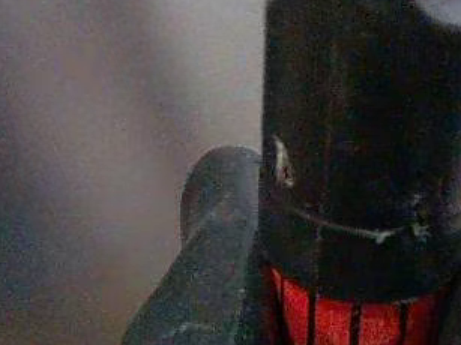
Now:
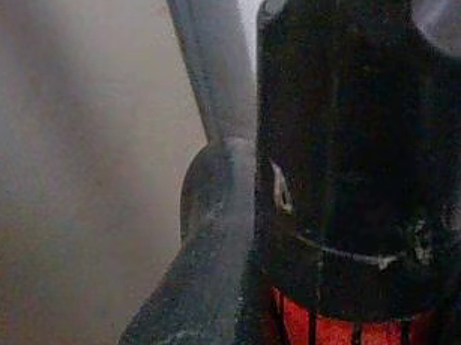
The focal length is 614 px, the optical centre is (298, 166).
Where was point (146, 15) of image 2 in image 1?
hidden
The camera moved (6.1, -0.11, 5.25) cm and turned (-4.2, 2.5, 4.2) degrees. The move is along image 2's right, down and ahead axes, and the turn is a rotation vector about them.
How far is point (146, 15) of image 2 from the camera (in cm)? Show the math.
Match in image 1: hidden, so can't triangulate
Depth by eye ≈ 37.1 cm
